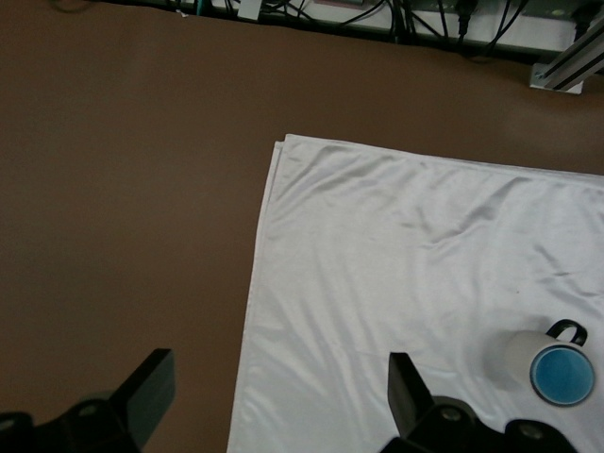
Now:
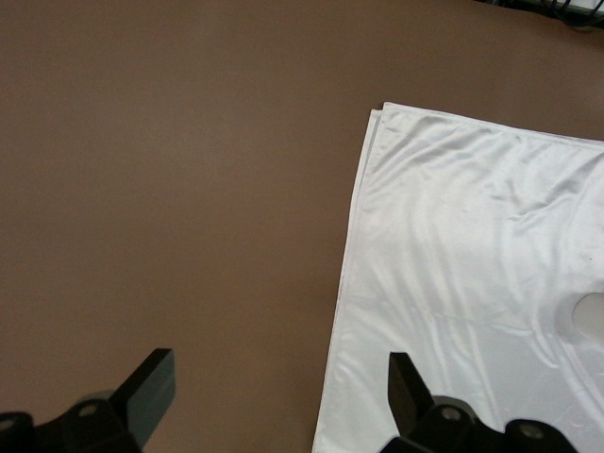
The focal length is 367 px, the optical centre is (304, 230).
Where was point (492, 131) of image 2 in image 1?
[395, 158]
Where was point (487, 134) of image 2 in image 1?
[390, 161]
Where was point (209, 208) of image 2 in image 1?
[126, 235]
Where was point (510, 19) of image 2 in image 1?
[406, 54]
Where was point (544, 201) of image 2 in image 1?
[457, 228]
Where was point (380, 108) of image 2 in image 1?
[283, 139]
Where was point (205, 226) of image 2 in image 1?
[120, 252]
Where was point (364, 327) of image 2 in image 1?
[272, 360]
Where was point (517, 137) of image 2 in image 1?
[422, 163]
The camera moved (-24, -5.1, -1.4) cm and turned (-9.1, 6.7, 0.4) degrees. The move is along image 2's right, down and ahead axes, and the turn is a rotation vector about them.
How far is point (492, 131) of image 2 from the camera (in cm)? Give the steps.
Same point in image 1: (395, 158)
Lens distortion: small
Corrected for the turn = (395, 158) rotated by (9.1, -6.7, -0.4) degrees = (353, 97)
Parallax in x = 353 − 492 = -139 px
Pixels from centre = 353 − 304 = 49 px
Depth = (focal length × move right − pixels from centre × move ahead) / parallax = (367 × (-24) − 49 × (-1.4)) / (-139) = (-8808 − (-68.6)) / (-139) = -8739.4 / (-139) = 62.9 cm
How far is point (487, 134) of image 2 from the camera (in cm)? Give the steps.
Same point in image 1: (390, 161)
Lens distortion: small
Corrected for the turn = (390, 161) rotated by (9.1, -6.7, -0.4) degrees = (348, 100)
Parallax in x = 348 − 487 = -139 px
Pixels from centre = 348 − 304 = 44 px
Depth = (focal length × move right − pixels from centre × move ahead) / parallax = (367 × (-24) − 44 × (-1.4)) / (-139) = (-8808 − (-61.6)) / (-139) = -8746.4 / (-139) = 62.9 cm
